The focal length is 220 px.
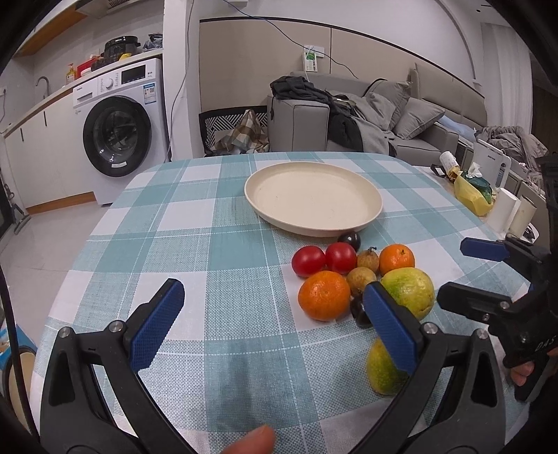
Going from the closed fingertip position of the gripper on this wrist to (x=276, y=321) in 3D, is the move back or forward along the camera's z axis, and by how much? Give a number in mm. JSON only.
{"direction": "forward", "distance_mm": 32}

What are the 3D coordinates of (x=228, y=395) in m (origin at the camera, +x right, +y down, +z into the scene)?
(-0.031, 0.123, 0.109)

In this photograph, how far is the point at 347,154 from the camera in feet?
1.677

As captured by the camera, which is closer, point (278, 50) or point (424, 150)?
point (424, 150)

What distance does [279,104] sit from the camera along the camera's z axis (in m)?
1.079

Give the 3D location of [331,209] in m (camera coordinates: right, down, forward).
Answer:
(0.082, -0.014, 0.296)

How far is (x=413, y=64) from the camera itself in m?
1.353

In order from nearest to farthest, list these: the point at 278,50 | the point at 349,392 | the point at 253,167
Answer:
the point at 349,392 < the point at 253,167 < the point at 278,50

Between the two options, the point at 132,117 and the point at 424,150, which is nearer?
the point at 132,117

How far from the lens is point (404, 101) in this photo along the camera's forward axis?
1.101 meters

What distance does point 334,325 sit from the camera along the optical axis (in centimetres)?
15.8

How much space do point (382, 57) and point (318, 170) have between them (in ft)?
6.173

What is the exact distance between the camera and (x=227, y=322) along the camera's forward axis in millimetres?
161

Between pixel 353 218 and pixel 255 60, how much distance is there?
1.562 metres

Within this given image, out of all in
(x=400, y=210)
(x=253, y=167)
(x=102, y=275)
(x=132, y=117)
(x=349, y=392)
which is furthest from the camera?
(x=132, y=117)

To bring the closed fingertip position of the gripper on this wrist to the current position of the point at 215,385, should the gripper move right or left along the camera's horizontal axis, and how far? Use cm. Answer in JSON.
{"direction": "left", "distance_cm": 4.1}

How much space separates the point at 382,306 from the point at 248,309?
4.69 inches

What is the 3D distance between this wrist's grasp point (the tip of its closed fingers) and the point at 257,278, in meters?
0.076

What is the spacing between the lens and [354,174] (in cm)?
34.1

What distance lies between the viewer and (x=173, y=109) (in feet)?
3.129

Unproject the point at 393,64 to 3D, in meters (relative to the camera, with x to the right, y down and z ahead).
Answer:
(1.115, -1.425, 1.359)

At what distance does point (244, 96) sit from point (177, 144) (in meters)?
0.701

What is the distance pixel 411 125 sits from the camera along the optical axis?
117.1cm

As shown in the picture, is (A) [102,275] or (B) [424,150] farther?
(B) [424,150]

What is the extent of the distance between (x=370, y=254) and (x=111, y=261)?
11.58 inches

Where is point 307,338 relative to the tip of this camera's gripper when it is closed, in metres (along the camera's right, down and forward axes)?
(0.028, 0.060, 0.019)

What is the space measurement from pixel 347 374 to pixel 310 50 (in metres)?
1.811
